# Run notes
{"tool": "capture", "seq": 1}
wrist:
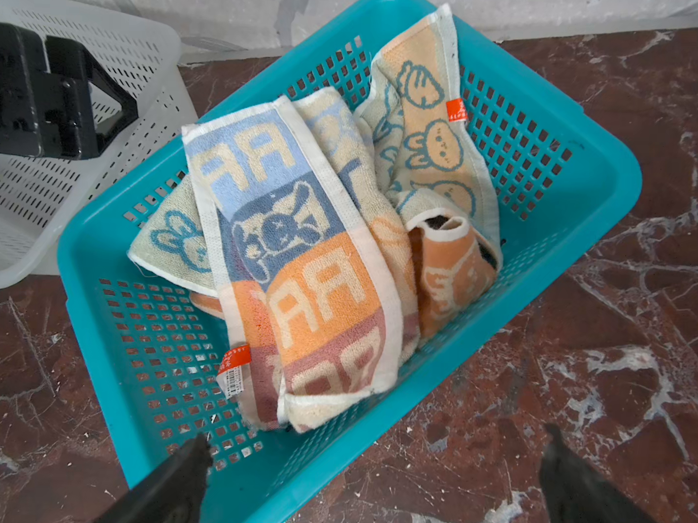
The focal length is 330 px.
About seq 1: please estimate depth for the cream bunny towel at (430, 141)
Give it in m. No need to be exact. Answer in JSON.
{"value_m": 0.33}
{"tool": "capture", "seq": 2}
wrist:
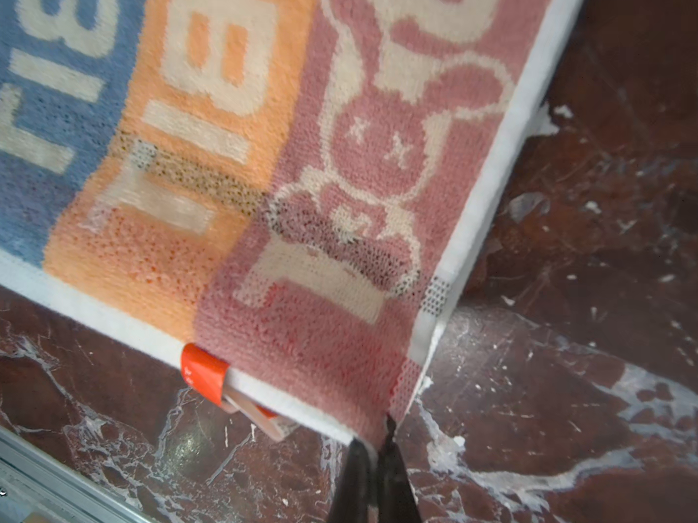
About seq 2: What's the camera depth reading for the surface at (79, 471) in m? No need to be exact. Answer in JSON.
{"value_m": 0.28}
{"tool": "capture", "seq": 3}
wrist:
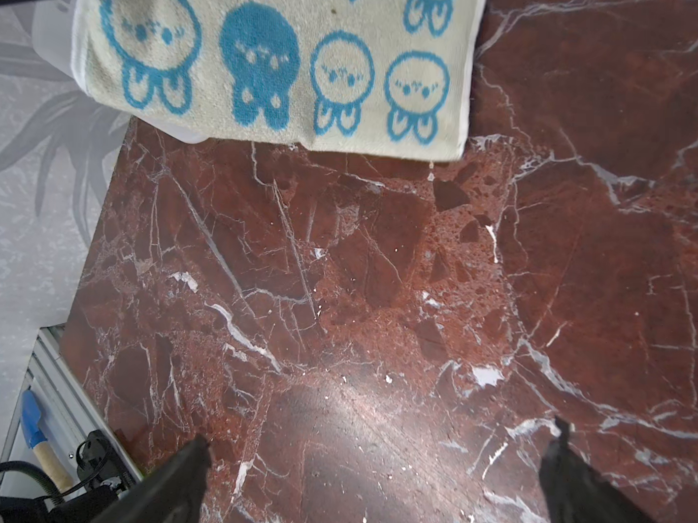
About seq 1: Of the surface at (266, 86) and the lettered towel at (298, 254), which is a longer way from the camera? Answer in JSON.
{"value": "surface at (266, 86)"}
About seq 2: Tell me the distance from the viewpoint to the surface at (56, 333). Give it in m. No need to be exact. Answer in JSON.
{"value_m": 0.22}
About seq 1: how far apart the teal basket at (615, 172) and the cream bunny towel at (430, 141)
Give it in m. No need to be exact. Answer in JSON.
{"value_m": 0.17}
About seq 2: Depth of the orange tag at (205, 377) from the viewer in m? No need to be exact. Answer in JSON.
{"value_m": 0.10}
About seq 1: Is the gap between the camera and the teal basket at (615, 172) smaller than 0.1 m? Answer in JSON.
{"value": false}
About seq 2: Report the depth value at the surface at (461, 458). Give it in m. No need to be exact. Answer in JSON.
{"value_m": 0.14}
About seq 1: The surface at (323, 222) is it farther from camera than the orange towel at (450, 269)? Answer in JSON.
{"value": true}
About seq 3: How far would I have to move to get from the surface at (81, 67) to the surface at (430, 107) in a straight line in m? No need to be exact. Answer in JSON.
{"value_m": 0.22}
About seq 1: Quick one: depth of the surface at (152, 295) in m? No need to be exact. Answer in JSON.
{"value_m": 0.31}
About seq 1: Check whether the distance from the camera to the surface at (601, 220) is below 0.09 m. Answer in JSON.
{"value": false}
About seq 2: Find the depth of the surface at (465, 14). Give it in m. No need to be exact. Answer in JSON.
{"value_m": 0.09}
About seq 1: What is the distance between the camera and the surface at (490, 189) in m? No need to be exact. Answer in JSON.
{"value_m": 0.30}
